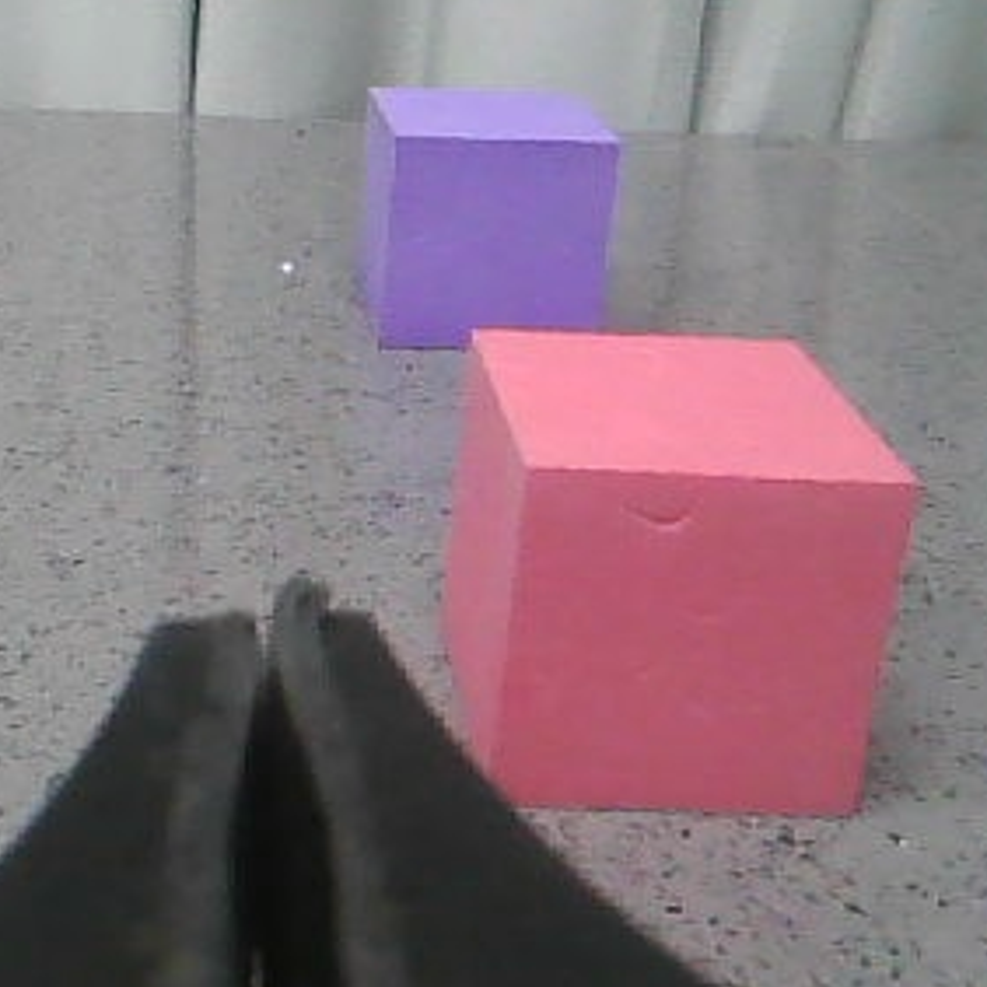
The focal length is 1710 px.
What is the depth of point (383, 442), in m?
0.408
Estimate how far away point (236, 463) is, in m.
0.394
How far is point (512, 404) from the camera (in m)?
0.278
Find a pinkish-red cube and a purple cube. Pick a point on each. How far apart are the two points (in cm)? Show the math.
Pinkish-red cube: pixel (680, 523), depth ≈ 25.9 cm
Purple cube: pixel (484, 180), depth ≈ 45.5 cm
Difference across the image ≈ 6.9 cm
Depth difference = 45.5 - 25.9 = 19.6 cm
Straight-line distance = √(difference across the image² + depth difference²) = √(6.9² + 19.6²) = 20.8 cm
